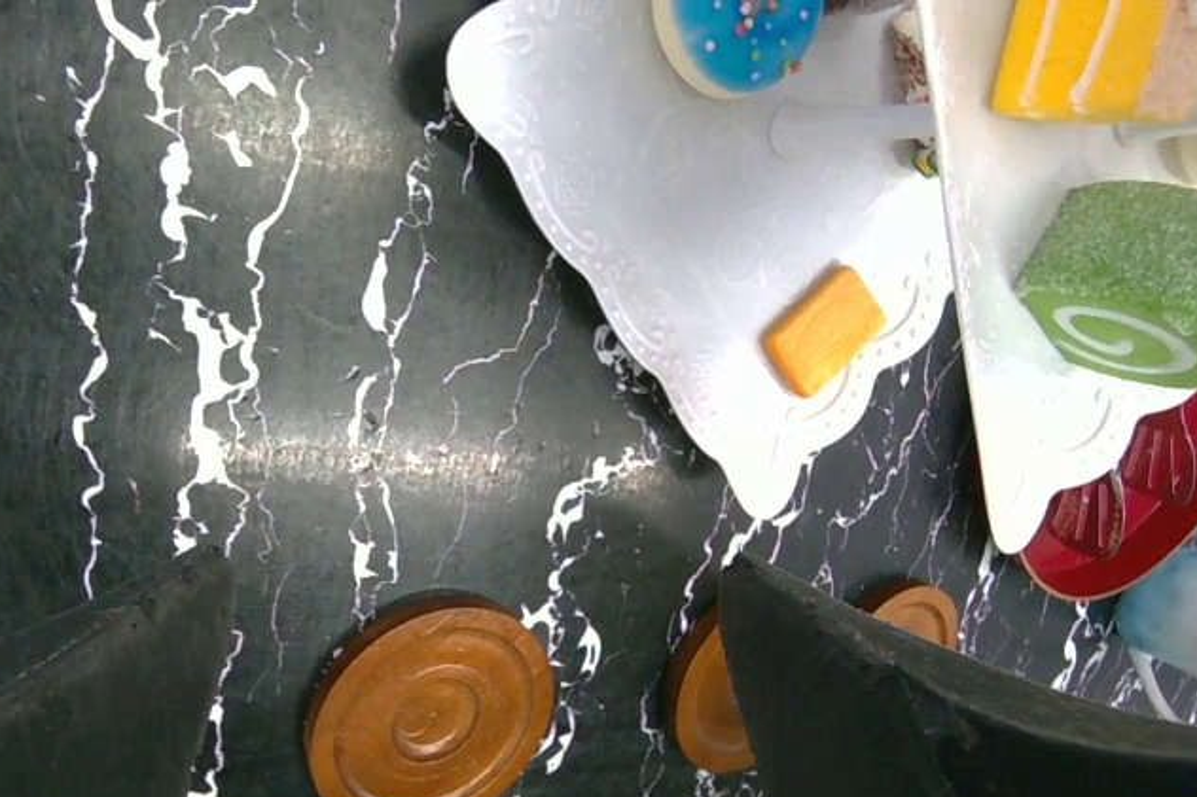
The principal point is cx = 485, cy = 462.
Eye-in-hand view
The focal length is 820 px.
Input: Taking the camera as the origin, where is the green roll? Express it as x, y, z in cm along x right, y up, z backward.
Output: 17.0, 4.0, -20.5
Input: Give the position of the square yellow biscuit in the camera frame (x right, y up, z backward), in cm.
Output: 15.1, 5.7, -36.7
